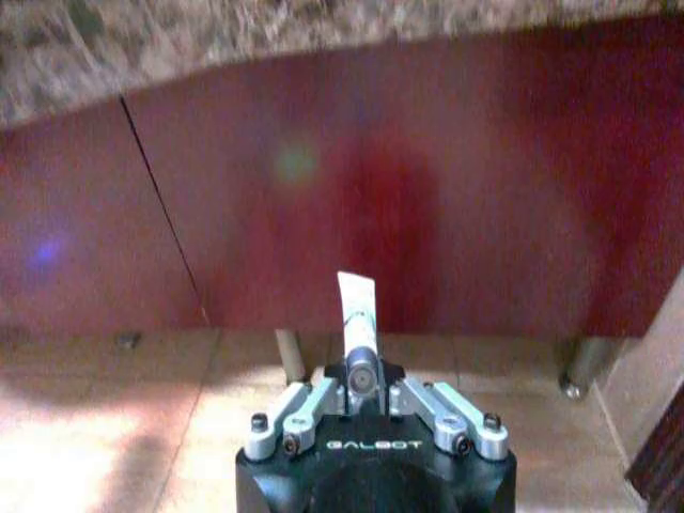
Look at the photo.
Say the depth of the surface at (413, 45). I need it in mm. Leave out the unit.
384
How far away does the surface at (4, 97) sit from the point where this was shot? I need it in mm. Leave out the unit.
329
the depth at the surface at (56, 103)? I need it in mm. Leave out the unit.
344
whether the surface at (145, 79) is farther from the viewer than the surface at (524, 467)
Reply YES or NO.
NO
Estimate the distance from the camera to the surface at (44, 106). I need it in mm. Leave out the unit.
346
